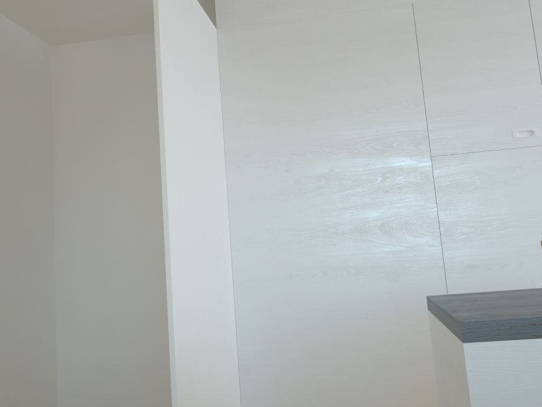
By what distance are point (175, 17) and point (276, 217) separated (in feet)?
3.78

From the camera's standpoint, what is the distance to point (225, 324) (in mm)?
2775

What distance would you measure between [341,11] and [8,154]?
215 cm

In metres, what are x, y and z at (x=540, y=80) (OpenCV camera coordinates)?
(1.40, -0.64, 2.82)

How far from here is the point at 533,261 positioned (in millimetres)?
2762

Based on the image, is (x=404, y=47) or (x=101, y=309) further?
(x=101, y=309)

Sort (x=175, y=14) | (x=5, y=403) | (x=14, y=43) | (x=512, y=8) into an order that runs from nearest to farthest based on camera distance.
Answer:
(x=175, y=14), (x=512, y=8), (x=5, y=403), (x=14, y=43)

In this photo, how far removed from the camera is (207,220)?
8.55ft

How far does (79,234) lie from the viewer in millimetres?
3814

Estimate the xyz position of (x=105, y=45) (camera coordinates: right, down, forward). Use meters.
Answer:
(-1.17, -1.12, 3.90)

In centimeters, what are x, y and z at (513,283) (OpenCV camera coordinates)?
(121, 40, 277)

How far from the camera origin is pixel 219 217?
9.28 ft

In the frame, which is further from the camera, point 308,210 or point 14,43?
point 14,43

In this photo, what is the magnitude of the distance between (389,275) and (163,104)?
1.47 m

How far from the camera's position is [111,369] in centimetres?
370

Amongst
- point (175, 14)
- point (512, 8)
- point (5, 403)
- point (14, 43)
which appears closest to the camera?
point (175, 14)

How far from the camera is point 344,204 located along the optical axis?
9.64ft

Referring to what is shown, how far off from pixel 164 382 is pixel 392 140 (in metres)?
2.10

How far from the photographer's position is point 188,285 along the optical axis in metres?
2.25

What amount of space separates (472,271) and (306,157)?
3.37 feet

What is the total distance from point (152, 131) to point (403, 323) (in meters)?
2.07

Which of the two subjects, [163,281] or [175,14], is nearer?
[175,14]

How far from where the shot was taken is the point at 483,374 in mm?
1079
